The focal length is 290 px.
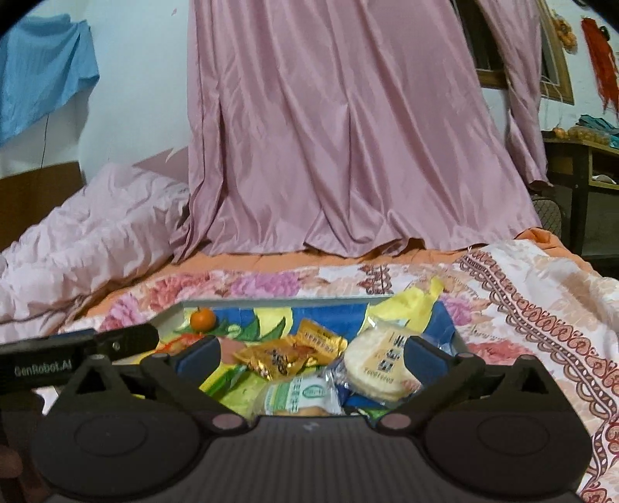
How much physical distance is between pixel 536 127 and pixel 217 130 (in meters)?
1.17

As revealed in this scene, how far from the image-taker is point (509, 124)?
0.81m

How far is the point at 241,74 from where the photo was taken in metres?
0.79

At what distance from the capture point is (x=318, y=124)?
28.46 inches

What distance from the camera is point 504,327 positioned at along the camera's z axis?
0.884 feet

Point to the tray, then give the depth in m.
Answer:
(271, 303), 0.383 m

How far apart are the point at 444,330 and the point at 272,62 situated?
36.56 inches

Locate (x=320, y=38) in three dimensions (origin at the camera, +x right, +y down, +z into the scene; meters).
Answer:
(0.024, -0.720, 0.682)

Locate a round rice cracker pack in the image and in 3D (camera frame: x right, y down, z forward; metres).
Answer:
[381, 364], at (0.054, 0.074, 0.210)

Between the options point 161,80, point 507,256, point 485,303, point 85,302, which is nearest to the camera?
point 485,303

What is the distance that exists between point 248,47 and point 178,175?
0.66m

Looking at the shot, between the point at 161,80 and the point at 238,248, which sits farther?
the point at 161,80

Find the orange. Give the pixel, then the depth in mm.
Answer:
[202, 319], 359 mm

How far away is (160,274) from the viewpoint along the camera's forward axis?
0.74m

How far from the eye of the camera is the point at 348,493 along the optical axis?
1.41 inches

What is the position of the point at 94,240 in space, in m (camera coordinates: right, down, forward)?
(-0.563, -0.074, 0.580)

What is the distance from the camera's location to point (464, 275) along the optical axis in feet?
1.29

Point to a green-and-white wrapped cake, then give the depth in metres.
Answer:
(300,397), 0.174 metres

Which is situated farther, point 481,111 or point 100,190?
point 100,190

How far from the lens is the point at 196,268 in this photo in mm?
746

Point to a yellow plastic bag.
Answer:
(416, 306)

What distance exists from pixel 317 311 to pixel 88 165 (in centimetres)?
174.1
